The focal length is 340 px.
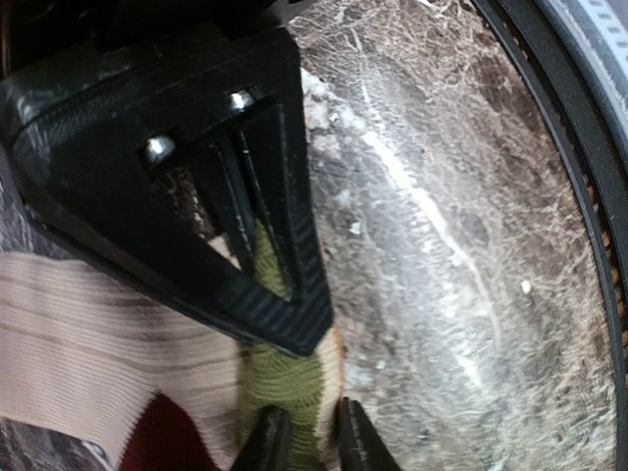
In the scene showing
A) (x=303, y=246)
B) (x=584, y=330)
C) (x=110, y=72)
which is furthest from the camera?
(x=584, y=330)

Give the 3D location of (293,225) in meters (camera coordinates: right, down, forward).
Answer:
(-0.003, -0.003, 0.082)

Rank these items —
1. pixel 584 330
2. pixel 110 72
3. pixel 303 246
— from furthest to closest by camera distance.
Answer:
pixel 584 330
pixel 303 246
pixel 110 72

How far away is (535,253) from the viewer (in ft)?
0.363

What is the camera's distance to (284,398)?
81 mm

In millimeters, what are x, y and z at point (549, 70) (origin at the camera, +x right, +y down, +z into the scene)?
(117, -81, 119)

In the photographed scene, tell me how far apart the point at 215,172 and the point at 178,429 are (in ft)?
0.290

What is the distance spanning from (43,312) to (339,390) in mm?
119

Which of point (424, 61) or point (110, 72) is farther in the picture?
point (424, 61)

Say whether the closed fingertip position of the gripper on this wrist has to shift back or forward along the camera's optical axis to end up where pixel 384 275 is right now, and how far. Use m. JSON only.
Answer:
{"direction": "forward", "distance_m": 0.019}

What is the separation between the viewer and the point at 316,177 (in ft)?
0.381

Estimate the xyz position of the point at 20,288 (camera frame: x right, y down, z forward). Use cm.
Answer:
(-12.3, 2.2, 10.8)

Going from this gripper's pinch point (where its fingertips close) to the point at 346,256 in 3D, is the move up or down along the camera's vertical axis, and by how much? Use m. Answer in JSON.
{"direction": "up", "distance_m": 0.047}

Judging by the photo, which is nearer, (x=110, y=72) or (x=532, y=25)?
(x=110, y=72)

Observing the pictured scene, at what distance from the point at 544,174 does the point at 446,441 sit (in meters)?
0.113

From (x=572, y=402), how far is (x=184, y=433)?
159mm

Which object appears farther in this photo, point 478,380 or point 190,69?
point 478,380

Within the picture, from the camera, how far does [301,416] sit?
0.081 meters

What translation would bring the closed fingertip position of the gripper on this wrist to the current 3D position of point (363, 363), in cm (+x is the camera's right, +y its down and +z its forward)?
(1.7, -1.1, 1.6)

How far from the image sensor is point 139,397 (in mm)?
103

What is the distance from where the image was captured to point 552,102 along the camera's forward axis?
118 mm

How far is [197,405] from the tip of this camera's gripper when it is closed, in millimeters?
41

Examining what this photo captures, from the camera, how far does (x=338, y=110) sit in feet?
0.389

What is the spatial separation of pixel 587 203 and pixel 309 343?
13.3cm

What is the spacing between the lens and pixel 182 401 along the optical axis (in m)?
0.102

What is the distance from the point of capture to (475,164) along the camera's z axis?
0.378ft

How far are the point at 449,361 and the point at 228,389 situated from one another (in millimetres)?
77
